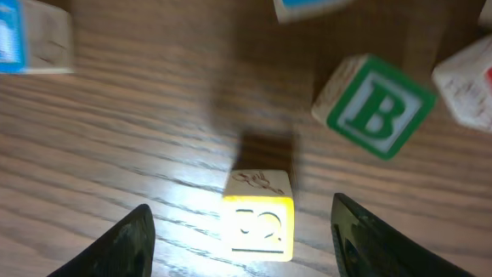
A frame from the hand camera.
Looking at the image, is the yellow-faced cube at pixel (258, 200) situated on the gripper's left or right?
Right

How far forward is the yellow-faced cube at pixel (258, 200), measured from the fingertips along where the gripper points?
Roughly 18 mm

